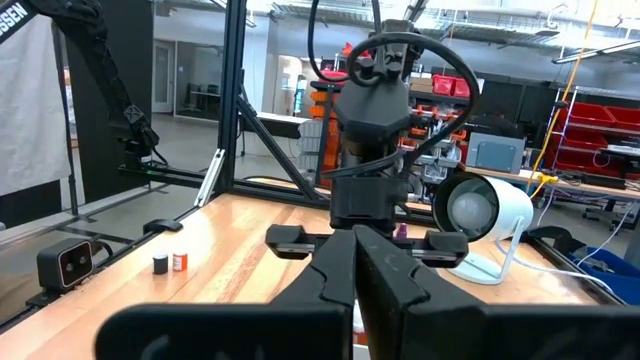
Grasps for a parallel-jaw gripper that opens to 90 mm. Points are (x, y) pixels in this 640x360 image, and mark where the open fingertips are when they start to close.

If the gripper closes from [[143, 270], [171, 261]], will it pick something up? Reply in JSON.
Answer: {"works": true}

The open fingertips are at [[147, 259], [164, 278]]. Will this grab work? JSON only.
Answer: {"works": true}

